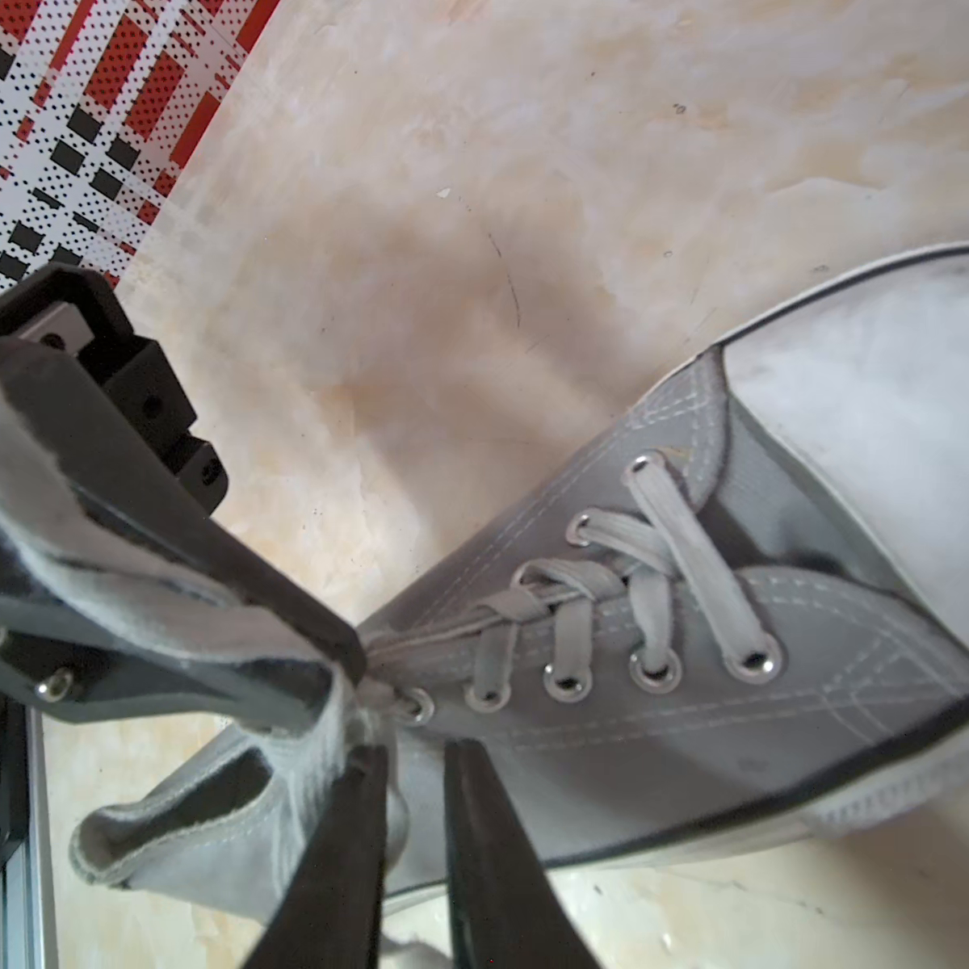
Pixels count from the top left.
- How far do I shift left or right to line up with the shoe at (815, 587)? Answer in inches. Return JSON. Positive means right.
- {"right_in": 2.7}
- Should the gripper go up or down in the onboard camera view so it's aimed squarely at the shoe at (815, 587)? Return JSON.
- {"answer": "up"}
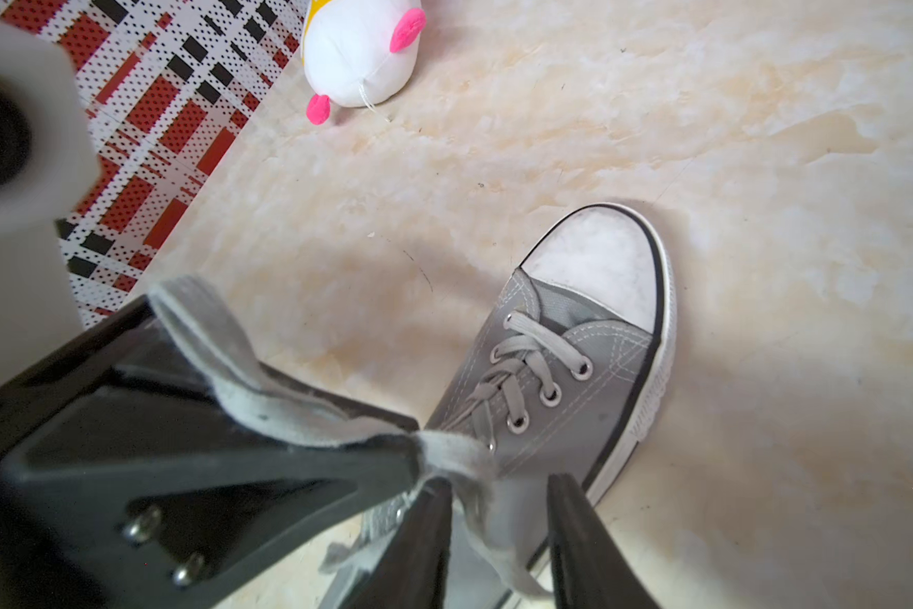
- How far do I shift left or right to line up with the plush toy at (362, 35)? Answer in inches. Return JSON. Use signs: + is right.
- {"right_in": -4.4}
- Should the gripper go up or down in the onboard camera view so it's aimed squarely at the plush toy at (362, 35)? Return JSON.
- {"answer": "up"}
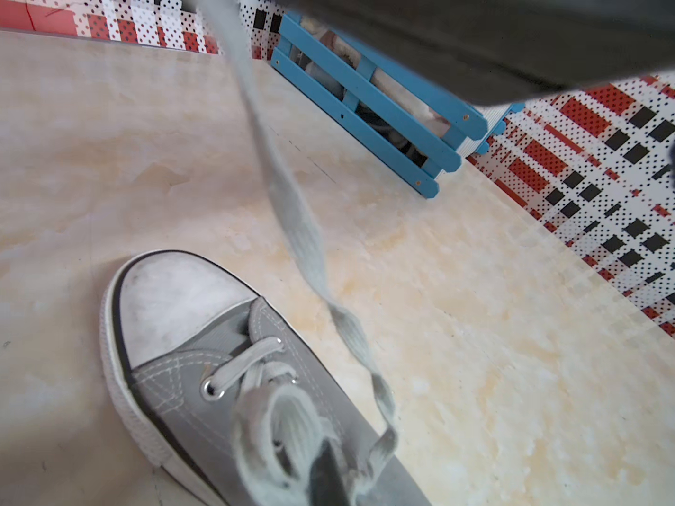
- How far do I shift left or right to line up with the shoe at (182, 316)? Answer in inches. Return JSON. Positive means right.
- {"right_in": -2.1}
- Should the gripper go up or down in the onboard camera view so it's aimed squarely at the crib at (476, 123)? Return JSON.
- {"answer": "up"}
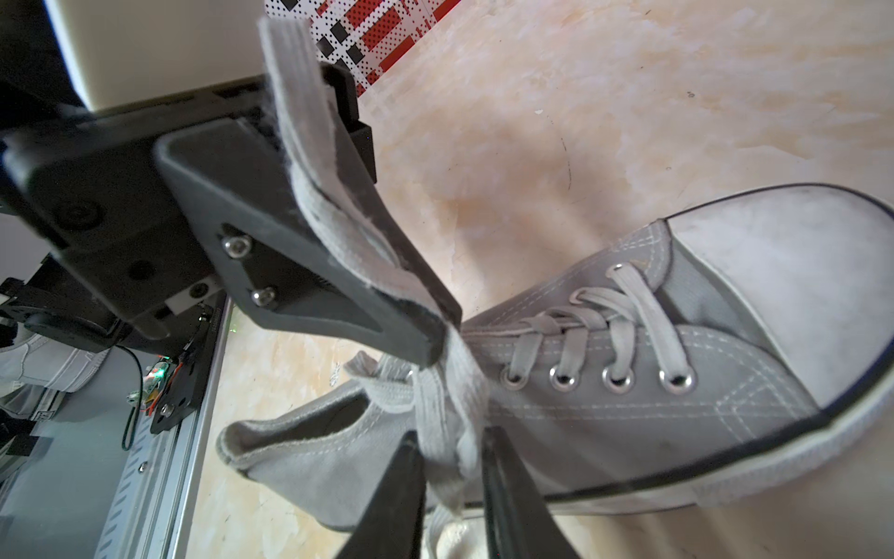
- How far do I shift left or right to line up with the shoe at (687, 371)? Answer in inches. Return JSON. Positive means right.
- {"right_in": 2.8}
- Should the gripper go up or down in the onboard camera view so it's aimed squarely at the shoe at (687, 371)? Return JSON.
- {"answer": "up"}
